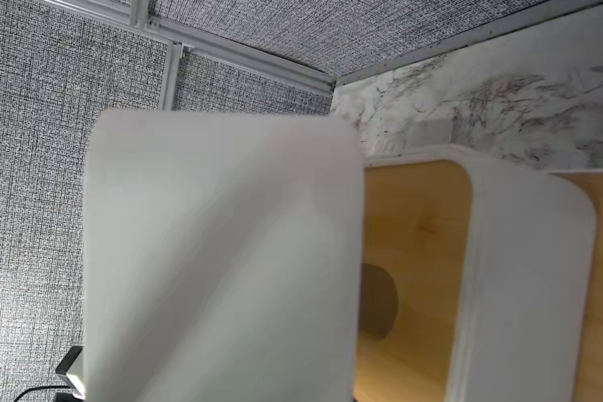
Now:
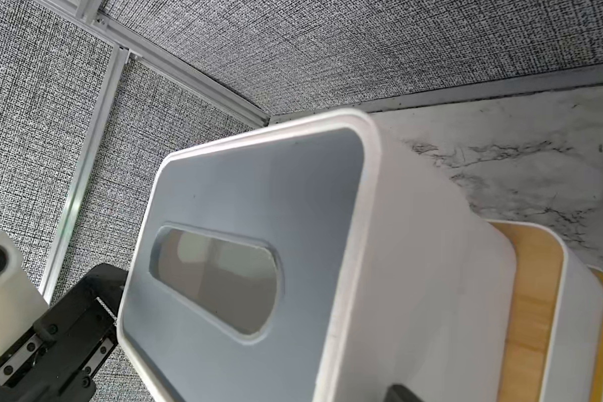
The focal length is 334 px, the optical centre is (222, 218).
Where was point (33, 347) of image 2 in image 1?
moved
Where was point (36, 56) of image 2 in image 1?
[103, 70]
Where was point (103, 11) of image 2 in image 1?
[153, 13]
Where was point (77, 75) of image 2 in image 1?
[139, 79]
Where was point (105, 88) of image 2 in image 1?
[165, 86]
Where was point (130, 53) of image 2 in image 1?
[183, 47]
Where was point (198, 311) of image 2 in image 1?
moved
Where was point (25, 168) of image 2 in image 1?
hidden
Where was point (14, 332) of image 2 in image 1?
moved
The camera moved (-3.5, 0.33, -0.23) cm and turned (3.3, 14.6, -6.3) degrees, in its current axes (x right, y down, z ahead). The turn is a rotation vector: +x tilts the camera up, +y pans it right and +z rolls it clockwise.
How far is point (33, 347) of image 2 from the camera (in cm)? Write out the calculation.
Match in image 1: it moved, so can't triangulate
Depth: about 24.4 cm
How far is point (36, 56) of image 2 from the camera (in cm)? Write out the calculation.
Match in image 1: (103, 70)
Lens distortion: small, but non-square pixels can throw off triangulation
Depth: about 66.4 cm
